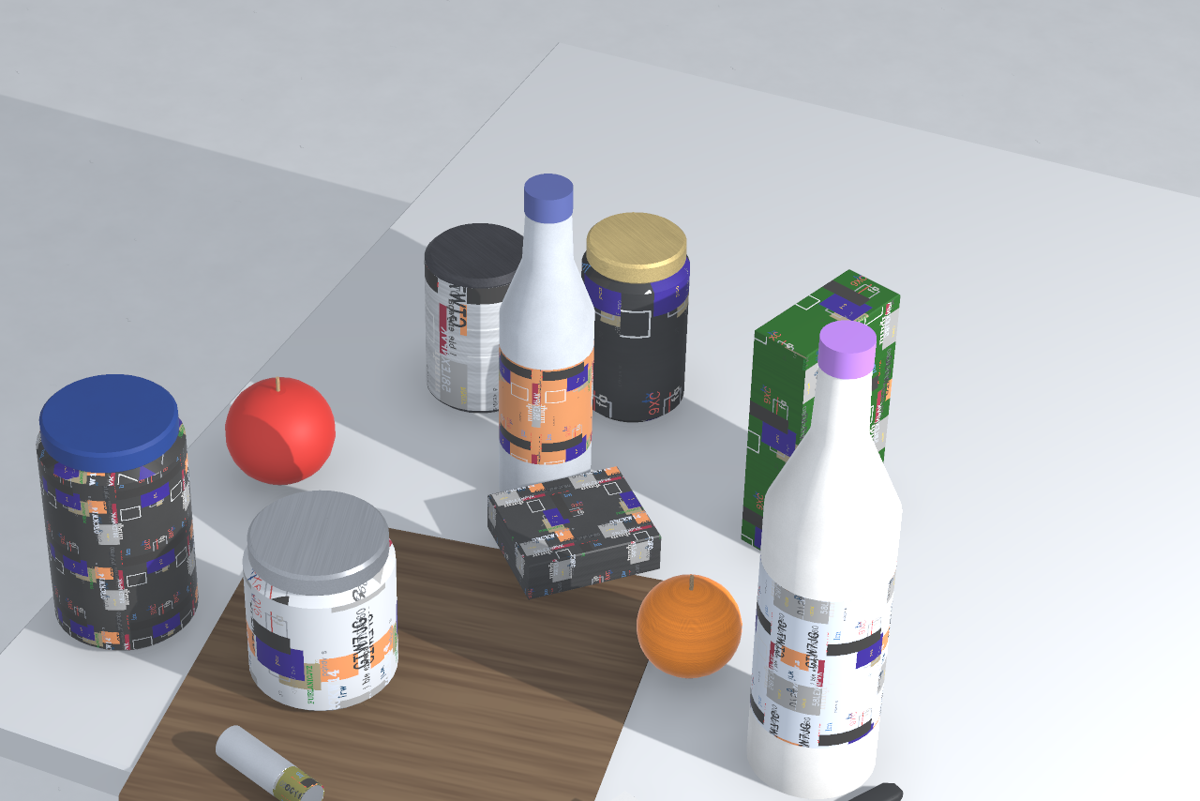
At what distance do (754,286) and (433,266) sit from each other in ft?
0.935

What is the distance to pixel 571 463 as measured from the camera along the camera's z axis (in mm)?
1894

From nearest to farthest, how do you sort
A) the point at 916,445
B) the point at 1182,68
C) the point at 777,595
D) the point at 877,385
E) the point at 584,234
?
the point at 777,595 → the point at 877,385 → the point at 916,445 → the point at 584,234 → the point at 1182,68

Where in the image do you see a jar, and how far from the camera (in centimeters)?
[321,600], 170.1 centimeters

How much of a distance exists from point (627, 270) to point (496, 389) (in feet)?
0.440

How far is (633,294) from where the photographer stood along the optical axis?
75.67 inches

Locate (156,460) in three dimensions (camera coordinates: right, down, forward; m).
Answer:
(-0.259, 0.035, 1.725)

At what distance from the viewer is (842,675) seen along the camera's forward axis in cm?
165.2

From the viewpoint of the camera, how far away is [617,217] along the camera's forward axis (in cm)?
195.8

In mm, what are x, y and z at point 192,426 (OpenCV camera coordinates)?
(-420, 27, 3049)

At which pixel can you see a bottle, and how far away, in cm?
[546, 348], 183.3 cm

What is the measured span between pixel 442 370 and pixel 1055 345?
1.428 feet

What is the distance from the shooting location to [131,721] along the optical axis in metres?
1.747

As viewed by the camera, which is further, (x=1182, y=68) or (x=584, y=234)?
(x=1182, y=68)

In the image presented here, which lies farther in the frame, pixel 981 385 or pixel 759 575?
pixel 981 385

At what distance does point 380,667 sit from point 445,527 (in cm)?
16.9

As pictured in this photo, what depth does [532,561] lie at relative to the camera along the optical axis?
1.827m

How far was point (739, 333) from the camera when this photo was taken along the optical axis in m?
2.078

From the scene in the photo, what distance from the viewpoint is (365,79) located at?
361.3cm
